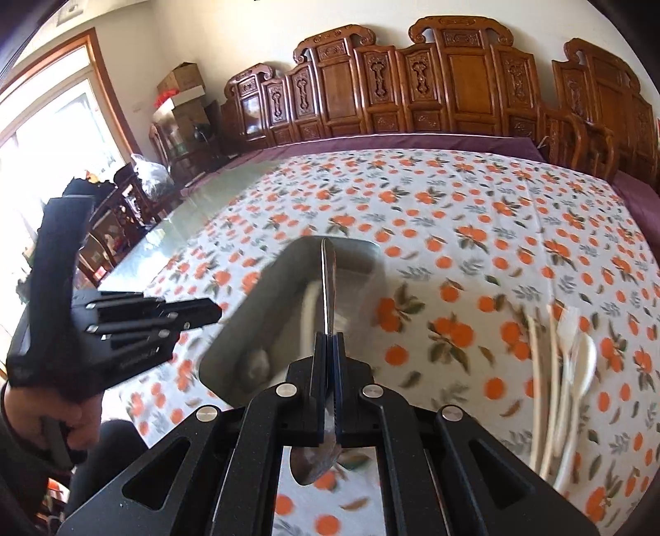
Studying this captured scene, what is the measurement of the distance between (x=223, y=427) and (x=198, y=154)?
1998 millimetres

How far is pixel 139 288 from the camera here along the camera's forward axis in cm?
47.1

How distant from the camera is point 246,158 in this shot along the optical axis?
1.493 metres

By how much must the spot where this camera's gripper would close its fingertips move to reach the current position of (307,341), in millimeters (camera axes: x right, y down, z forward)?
(-21, 24, 111)

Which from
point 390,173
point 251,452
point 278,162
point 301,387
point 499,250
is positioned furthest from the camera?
point 278,162

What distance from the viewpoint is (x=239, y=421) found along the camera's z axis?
0.229 feet

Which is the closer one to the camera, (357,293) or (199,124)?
(357,293)

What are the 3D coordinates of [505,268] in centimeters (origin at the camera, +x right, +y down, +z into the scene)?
(21.5, -1.2, 25.4)

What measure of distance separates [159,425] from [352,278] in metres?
0.309

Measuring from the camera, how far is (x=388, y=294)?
27.9cm

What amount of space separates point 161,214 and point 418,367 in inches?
74.40

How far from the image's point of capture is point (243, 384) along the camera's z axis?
0.237 m

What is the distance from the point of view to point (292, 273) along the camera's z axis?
1.042 ft

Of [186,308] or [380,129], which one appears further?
[380,129]

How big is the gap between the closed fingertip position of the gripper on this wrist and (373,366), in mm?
114

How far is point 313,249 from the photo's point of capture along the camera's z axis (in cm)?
31.6

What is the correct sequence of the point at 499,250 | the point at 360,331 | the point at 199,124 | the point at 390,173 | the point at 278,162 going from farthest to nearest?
the point at 199,124
the point at 278,162
the point at 390,173
the point at 499,250
the point at 360,331

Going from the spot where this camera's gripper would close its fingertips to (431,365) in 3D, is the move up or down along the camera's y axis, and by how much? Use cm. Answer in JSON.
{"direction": "down", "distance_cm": 4.3}

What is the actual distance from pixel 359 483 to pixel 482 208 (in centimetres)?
40.1

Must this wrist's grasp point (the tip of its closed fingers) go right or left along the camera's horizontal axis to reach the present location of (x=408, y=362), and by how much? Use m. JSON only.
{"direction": "right", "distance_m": 0.072}

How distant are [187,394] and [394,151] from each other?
0.679 metres

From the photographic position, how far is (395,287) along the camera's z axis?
11.19 inches

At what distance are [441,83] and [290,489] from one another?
1404 millimetres

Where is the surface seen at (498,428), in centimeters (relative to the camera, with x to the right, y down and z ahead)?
(13.9, 12.3, 14.6)

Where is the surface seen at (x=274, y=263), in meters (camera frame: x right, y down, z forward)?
(-0.063, -0.017, 0.288)

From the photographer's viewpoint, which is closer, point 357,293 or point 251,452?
point 251,452

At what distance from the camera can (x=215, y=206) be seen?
657 millimetres
